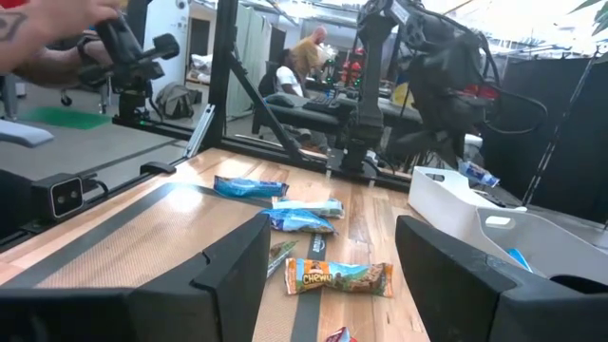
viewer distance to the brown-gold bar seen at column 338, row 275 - 35.7 cm
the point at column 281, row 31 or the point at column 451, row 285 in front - the point at column 451, row 285
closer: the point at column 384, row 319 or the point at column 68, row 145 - the point at column 384, row 319
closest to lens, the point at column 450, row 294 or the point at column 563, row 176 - the point at column 450, row 294
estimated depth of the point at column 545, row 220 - 50.9 cm
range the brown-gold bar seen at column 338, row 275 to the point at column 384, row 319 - 6.7 cm
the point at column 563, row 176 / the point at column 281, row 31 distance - 437.6 cm
